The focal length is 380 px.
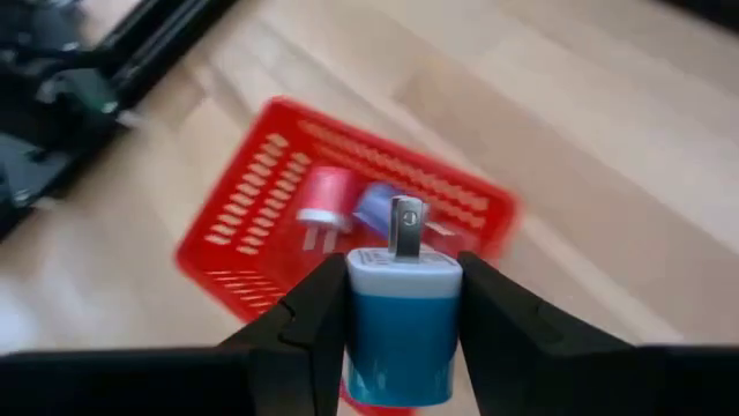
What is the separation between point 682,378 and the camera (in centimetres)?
3.6

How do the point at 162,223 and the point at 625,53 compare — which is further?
the point at 162,223

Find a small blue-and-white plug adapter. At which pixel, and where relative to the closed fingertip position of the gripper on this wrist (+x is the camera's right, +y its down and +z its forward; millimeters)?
[404, 329], offset (-2, 9, -26)

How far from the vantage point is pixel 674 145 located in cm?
20.0

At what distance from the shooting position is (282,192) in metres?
0.246

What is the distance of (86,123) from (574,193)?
379 millimetres

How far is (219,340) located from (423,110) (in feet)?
0.675

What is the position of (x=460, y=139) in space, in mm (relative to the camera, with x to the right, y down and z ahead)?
(58, -42, 237)

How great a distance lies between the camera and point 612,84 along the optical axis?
8.57 inches

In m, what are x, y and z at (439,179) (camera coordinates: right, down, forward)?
(0.035, -0.013, 0.185)

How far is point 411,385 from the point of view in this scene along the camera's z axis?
0.084 m

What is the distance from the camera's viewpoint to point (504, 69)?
0.241 m

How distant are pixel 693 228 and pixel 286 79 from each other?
0.275 meters

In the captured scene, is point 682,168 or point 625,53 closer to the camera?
point 682,168

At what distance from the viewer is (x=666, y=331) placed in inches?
7.05

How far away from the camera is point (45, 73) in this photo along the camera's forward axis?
303 mm

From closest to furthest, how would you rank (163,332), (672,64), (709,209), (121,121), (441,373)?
(441,373), (709,209), (672,64), (163,332), (121,121)

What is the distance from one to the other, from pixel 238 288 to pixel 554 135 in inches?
7.90

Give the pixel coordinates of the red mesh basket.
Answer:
(346,220)
